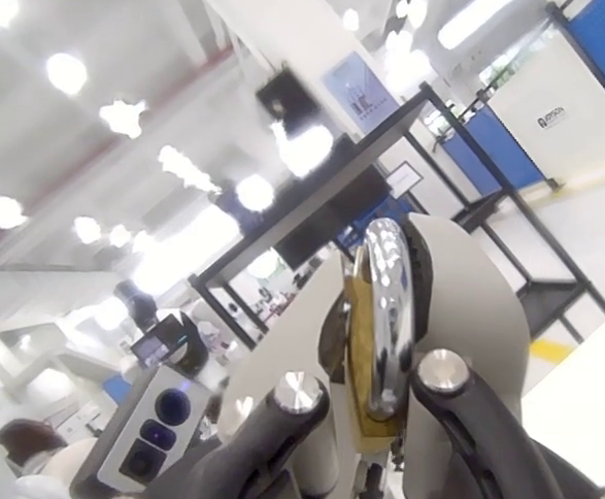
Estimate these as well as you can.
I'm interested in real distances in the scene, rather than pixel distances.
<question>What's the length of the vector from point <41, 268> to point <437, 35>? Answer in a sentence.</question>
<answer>distance from point <41, 268> to point <437, 35> is roughly 525.6 cm</answer>
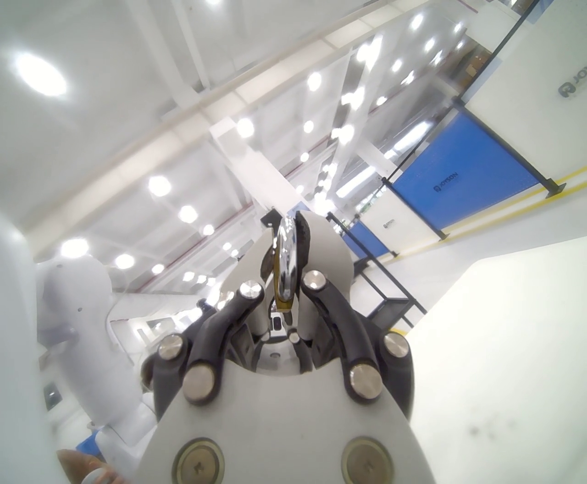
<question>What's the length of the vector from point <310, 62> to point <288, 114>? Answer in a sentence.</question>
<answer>distance from point <310, 62> to point <288, 114> is roughly 105.6 cm</answer>
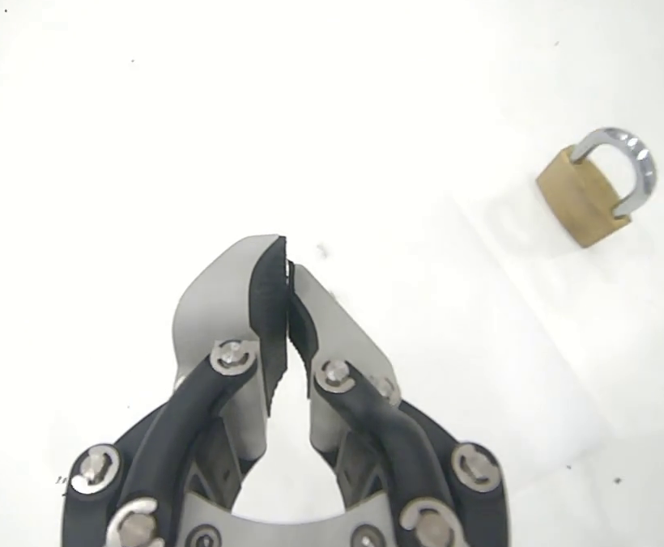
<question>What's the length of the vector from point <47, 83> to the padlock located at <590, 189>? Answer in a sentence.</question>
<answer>distance from point <47, 83> to the padlock located at <590, 189> is roughly 36.4 cm</answer>
